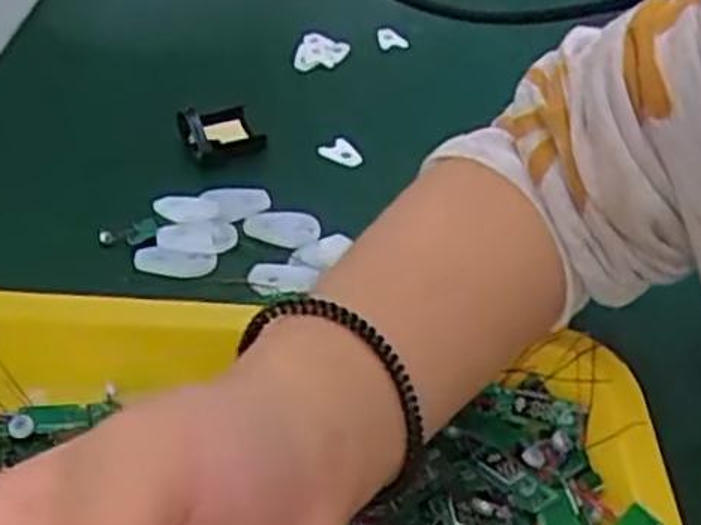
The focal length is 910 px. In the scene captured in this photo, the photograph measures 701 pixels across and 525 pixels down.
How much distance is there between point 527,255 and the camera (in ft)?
1.031

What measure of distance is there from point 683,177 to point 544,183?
0.051 m

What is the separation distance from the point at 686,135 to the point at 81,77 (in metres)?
0.368

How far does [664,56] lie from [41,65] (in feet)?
1.208

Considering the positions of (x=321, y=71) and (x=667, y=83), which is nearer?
(x=667, y=83)

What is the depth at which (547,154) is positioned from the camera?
309mm

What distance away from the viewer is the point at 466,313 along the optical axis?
0.309m

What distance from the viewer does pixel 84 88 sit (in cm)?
52.9

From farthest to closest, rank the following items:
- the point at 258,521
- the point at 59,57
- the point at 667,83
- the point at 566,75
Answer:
the point at 59,57 → the point at 566,75 → the point at 667,83 → the point at 258,521

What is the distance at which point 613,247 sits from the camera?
314mm

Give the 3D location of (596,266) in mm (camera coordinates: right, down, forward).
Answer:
(88, 2, 322)

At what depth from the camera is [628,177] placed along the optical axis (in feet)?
0.950

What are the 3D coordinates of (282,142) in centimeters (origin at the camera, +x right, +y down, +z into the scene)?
(-4.3, -7.6, 58.1)

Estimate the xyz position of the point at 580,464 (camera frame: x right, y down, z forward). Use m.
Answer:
(0.082, 0.072, 0.321)

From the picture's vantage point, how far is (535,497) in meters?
0.302

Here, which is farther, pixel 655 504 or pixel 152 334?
pixel 152 334

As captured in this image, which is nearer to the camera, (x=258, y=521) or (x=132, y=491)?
(x=132, y=491)

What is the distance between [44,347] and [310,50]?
11.46 inches

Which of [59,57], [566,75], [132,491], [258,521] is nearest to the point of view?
[132,491]

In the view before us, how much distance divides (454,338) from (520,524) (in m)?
0.065

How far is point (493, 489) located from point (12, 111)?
1.137 ft

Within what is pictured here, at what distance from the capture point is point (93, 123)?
53.1 cm

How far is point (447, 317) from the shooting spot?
1.007ft
